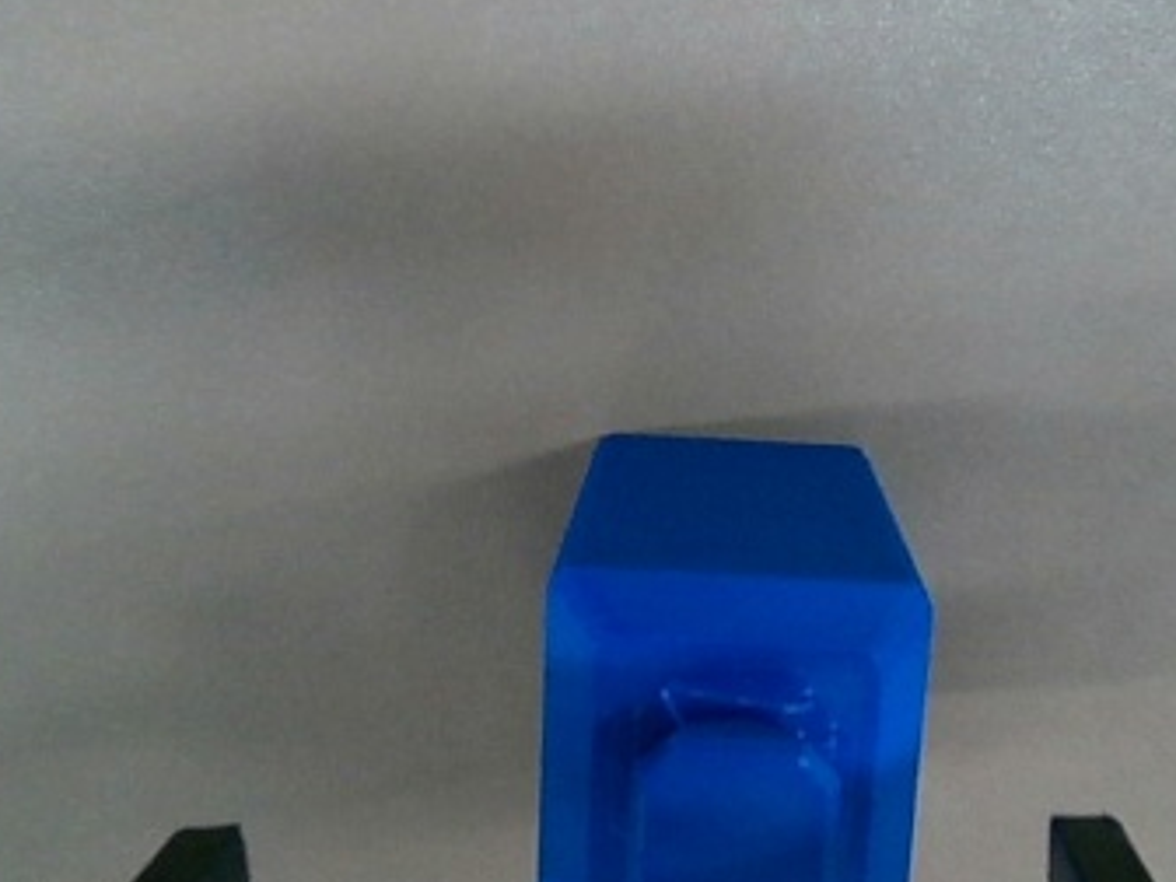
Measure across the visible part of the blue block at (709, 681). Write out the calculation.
True size ≈ 4.4 cm
Endpoints: (547, 675), (925, 691)
Size in pixels = √((925 − 547)² + (691 − 675)²) = 378 px
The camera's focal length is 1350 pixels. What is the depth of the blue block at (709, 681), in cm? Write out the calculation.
Depth = focal length × true size ÷ size in pixels = 1350 × 4.4 ÷ 378 = 15.7 cm
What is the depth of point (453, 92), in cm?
21.6
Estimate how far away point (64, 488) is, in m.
0.228
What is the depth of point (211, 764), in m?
0.236
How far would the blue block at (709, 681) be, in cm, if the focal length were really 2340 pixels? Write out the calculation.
Depth = focal length × true size ÷ size in pixels = 2340 × 4.4 ÷ 378 = 27.2 cm
